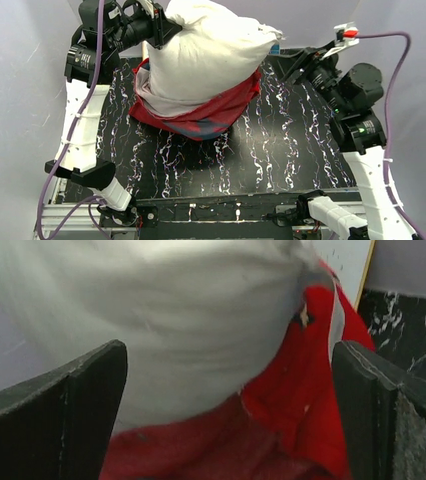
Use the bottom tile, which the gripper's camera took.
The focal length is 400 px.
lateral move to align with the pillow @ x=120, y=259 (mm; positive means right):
-51
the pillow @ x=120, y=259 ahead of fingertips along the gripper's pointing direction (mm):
50
